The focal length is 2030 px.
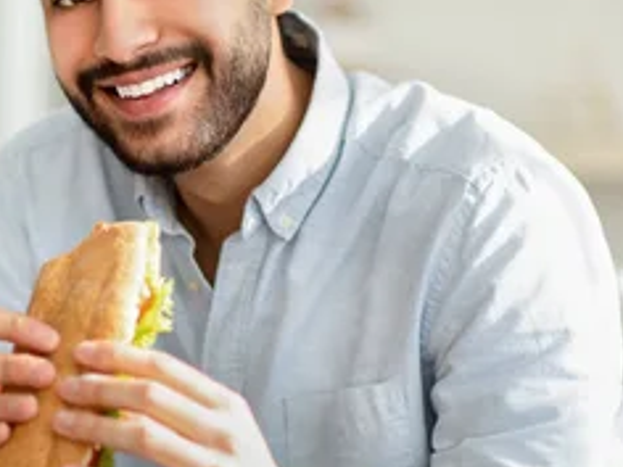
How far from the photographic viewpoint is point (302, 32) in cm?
195

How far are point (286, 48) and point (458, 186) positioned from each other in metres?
0.32

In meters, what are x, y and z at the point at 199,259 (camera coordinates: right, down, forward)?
(-0.10, 0.02, 1.88)

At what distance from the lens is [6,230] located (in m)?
1.92

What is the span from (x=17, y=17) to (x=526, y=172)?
2211 millimetres

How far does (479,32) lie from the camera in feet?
13.7

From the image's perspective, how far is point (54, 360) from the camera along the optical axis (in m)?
1.46

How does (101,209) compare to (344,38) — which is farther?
(344,38)

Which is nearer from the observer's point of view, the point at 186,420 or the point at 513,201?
the point at 186,420

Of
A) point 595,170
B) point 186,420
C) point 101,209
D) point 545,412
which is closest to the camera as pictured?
point 186,420

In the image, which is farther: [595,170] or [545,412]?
[595,170]

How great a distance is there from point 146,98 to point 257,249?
168mm

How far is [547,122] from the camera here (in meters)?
4.04

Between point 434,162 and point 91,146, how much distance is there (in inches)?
15.0

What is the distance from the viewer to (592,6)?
13.5ft

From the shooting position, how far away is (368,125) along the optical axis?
5.99 feet

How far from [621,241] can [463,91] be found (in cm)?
45

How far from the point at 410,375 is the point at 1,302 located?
428 mm

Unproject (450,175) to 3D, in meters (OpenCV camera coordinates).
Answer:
(0.12, -0.05, 1.72)

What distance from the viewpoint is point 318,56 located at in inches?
75.0

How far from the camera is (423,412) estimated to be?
169 centimetres

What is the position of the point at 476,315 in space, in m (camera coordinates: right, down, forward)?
(0.13, 0.07, 1.63)

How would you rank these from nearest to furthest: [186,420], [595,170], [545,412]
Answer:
[186,420], [545,412], [595,170]
